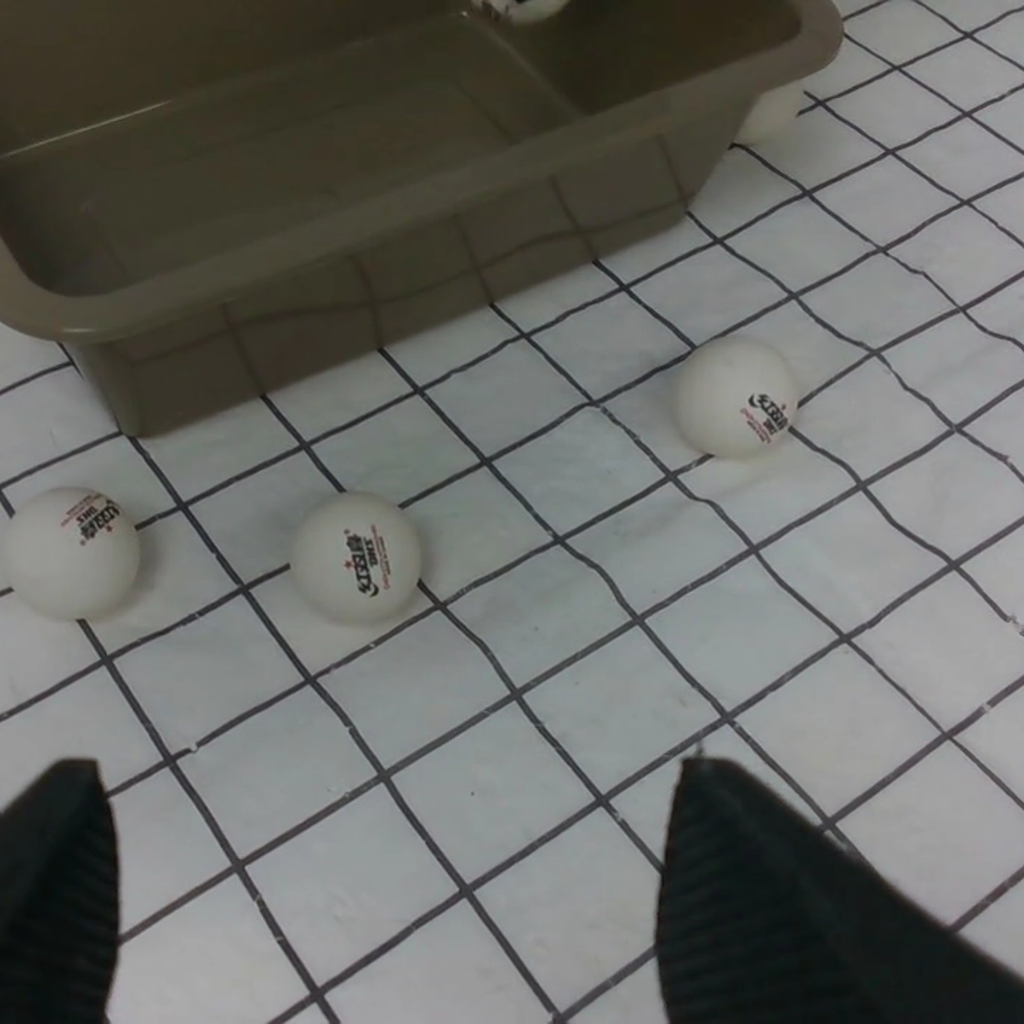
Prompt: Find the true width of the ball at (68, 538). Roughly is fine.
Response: Close to 4cm.

